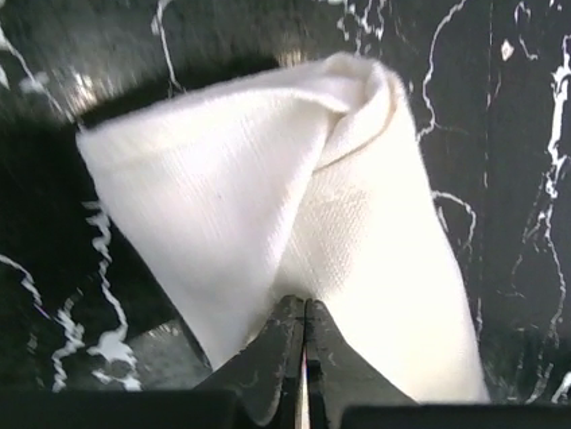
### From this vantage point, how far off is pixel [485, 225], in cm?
Pixel [485, 225] sits about 20.6 cm away.

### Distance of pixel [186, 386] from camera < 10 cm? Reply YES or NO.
NO

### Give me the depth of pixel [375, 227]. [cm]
Close to 15.1 cm.

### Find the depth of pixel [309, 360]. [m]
0.097 m or so.

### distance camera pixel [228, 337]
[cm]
It's about 14.4 cm away.

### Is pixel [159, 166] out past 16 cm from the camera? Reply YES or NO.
NO

